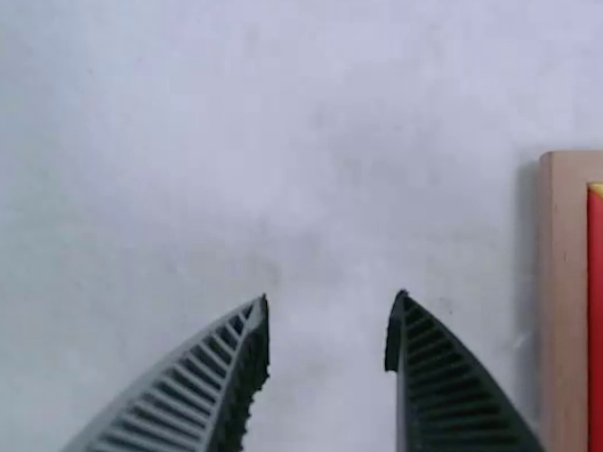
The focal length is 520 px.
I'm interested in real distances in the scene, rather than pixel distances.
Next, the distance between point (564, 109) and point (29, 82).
160 millimetres

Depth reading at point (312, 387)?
154 millimetres

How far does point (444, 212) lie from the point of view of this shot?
153 millimetres

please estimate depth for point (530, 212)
152 millimetres

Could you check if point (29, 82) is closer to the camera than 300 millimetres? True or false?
true

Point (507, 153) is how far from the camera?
153 millimetres

